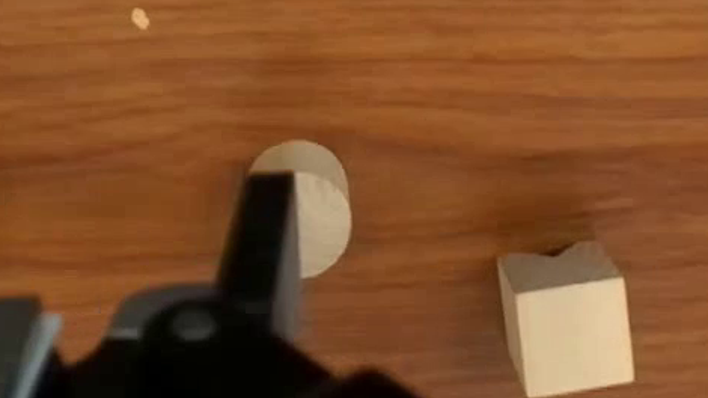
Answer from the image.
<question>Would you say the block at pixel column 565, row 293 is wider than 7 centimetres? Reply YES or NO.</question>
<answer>NO</answer>
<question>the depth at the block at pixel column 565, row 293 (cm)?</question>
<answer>30 centimetres</answer>
